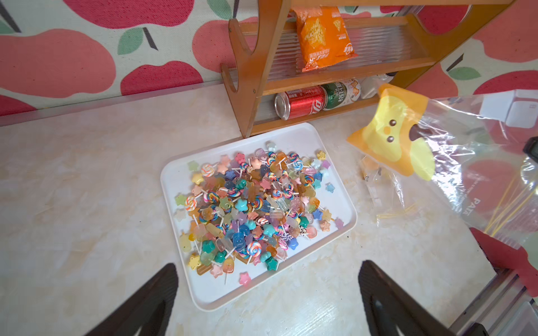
the orange packet at [320, 35] in-plane end effector correction (centimeters; positive means left and up): -9.7, 12.9
fingertip plane to the orange packet at [320, 35] (centimeters): 33.0
